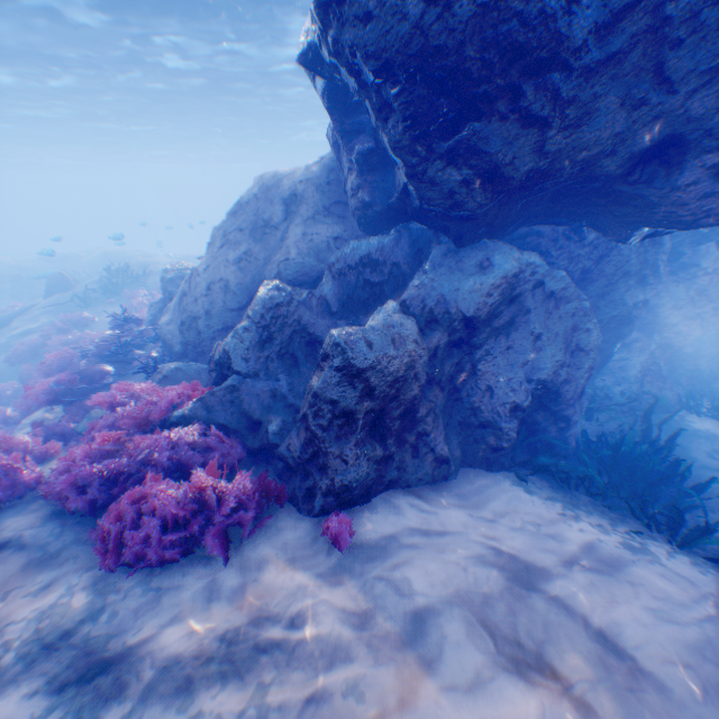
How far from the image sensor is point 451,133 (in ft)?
16.0

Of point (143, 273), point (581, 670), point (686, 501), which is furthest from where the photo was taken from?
point (143, 273)

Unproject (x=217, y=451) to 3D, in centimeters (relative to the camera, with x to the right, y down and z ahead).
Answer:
(-201, 129, 508)

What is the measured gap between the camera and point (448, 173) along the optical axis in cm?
503

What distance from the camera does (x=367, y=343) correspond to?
15.3 feet

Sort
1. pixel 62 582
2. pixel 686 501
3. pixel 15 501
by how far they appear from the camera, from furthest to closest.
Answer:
pixel 686 501, pixel 15 501, pixel 62 582

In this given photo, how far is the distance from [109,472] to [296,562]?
2752 mm

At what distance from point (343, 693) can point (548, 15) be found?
6346 millimetres

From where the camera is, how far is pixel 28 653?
10.4 ft

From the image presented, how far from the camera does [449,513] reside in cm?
485

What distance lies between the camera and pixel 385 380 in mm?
4809

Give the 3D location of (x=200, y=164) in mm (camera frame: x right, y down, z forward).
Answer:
(-26269, -32209, 59406)

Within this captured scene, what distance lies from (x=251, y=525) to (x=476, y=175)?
5.44 m

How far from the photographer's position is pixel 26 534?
4.38 m

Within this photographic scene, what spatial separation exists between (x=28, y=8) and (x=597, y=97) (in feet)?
66.8

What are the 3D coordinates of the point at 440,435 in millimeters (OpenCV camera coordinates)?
(1312, 1222, 5793)

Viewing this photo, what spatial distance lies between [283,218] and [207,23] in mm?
13843

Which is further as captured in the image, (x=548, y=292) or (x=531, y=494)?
(x=548, y=292)

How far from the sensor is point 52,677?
297 cm

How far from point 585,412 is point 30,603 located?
10.3m

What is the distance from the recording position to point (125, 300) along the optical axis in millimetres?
17703

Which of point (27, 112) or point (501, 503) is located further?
point (27, 112)

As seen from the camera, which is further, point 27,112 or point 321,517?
point 27,112
